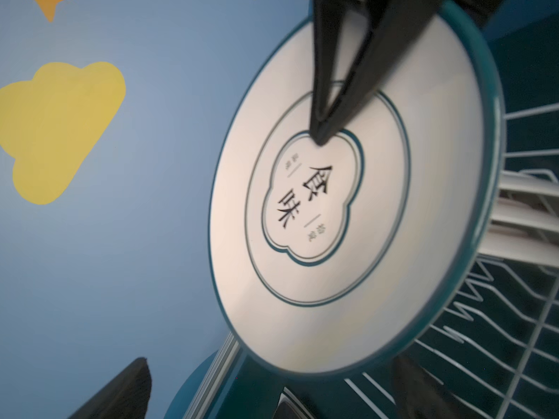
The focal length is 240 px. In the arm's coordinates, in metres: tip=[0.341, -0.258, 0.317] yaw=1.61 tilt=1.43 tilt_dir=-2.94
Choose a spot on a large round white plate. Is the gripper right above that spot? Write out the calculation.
Large round white plate: pixel (348, 226)
Going straight down, the gripper lands at: (317, 390)
Gap right in the image ≈ 0.046 m
Gap up in the image ≈ 0.056 m
Image right, in the arm's axes = (cos(yaw), sin(yaw)) = (cos(1.61), sin(1.61)) = (-0.039, 0.999)
Image up, in the arm's axes = (-sin(yaw), cos(yaw)) = (-0.999, -0.039)
Move = gap right × image right + gap up × image up = 0.046 × (-0.039, 0.999) + 0.056 × (-0.999, -0.039) = (-0.058, 0.044) m
Goal = tip + move = (0.341, -0.258) + (-0.058, 0.044) = (0.283, -0.214) m
Length of the move = √((-0.058)² + 0.044²) = 0.073 m
Lined up (within 0.02 m)? 0.073 ≥ 0.02, so no
